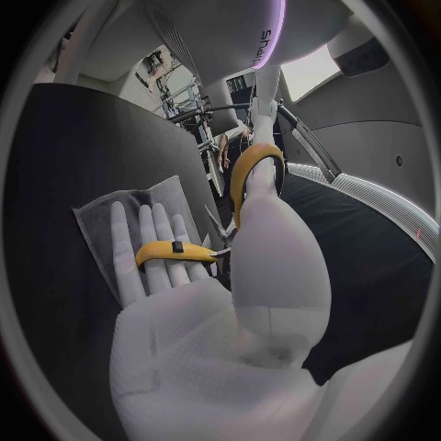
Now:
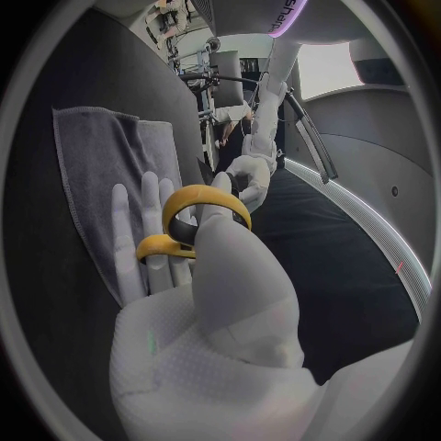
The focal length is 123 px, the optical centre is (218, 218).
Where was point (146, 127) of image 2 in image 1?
[158, 190]
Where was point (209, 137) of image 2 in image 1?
[211, 164]
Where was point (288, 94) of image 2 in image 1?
[279, 106]
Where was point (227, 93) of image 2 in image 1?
[221, 118]
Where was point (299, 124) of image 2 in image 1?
[294, 132]
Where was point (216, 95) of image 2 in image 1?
[211, 123]
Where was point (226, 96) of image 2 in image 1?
[221, 120]
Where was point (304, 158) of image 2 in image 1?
[306, 159]
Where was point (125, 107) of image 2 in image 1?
[136, 179]
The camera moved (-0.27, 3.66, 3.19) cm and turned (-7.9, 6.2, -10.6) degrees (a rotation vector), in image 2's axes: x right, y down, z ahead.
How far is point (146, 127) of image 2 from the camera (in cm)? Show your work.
In image 1: (158, 190)
Lens distortion: too large to triangulate
Depth by eye: about 19.9 cm
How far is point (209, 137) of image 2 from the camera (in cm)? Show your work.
In image 1: (211, 164)
Lens distortion: too large to triangulate
Depth by eye: about 145.0 cm
